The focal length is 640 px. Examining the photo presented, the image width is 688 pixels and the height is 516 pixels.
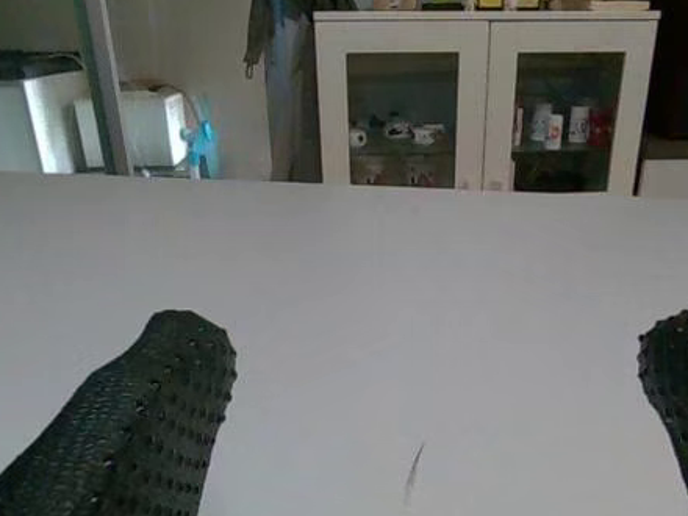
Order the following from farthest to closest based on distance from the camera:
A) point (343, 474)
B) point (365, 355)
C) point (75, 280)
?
1. point (75, 280)
2. point (365, 355)
3. point (343, 474)

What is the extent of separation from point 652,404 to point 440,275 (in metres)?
0.34

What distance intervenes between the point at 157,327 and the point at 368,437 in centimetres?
19.0

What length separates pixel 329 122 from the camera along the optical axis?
129.6cm

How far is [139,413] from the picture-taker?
0.07 metres

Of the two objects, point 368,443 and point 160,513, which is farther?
point 368,443

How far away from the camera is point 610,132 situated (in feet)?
4.18

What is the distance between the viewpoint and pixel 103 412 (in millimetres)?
73

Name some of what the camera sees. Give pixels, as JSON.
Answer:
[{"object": "white glass-door cabinet", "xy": [483, 100]}]

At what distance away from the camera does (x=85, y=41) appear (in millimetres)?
1577

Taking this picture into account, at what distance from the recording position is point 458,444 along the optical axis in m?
0.26

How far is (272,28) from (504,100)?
62.3 centimetres

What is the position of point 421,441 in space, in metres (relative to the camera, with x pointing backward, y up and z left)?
(-0.262, -0.077, -0.032)

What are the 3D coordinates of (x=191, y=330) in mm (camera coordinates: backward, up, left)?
(-93, -11, 22)

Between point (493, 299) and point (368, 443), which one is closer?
point (368, 443)

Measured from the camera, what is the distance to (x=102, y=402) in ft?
0.24

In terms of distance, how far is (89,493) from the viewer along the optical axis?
64 mm

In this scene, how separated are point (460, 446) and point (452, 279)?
0.18 metres
